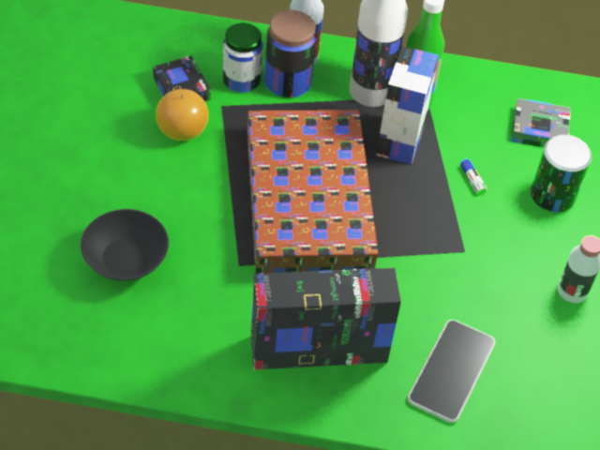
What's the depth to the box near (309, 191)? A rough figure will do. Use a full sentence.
From the viewpoint of this photo, the box near (309, 191) is 6 feet away.

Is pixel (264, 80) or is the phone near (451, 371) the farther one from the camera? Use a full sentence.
Depth comparison of pixel (264, 80) and the phone near (451, 371): the farther is pixel (264, 80).

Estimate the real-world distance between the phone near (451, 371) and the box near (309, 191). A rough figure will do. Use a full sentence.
Between the phone near (451, 371) and the box near (309, 191), the distance is 1 foot.

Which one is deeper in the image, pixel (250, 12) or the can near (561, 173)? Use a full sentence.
Checking the can near (561, 173) against pixel (250, 12), the farther from the camera turns out to be pixel (250, 12).

